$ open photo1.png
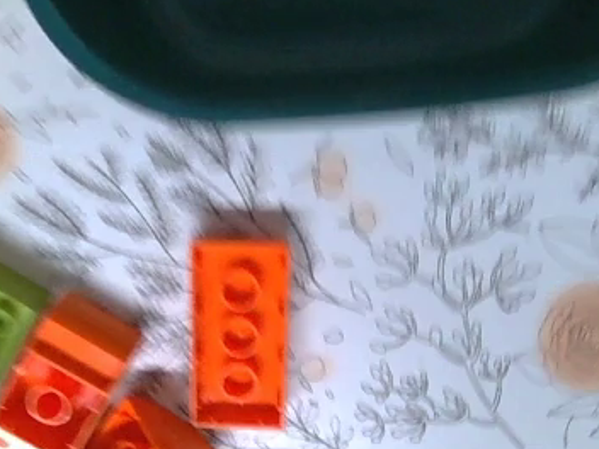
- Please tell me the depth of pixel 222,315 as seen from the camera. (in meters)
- About 0.216 metres
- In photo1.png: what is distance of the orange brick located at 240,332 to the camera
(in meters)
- About 0.217 metres
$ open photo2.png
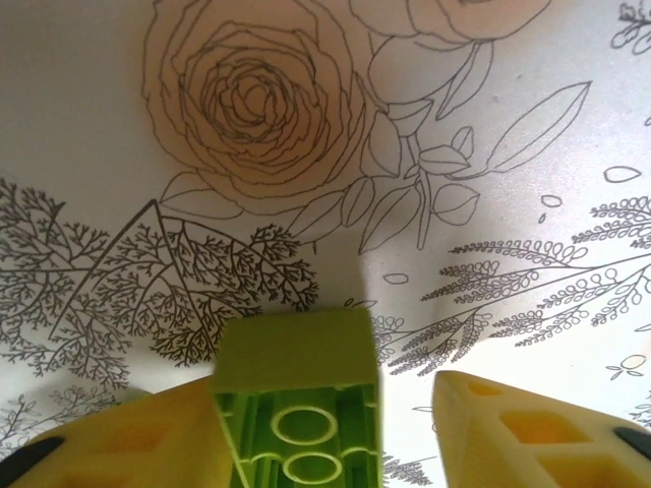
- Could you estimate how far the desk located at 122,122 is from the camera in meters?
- About 0.068 metres
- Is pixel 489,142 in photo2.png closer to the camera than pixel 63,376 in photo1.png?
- Yes
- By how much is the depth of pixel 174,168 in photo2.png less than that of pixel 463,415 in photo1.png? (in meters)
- 0.161 metres
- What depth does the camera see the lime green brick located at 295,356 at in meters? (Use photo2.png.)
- About 0.078 metres
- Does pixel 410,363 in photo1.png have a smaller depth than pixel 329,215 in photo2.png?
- No
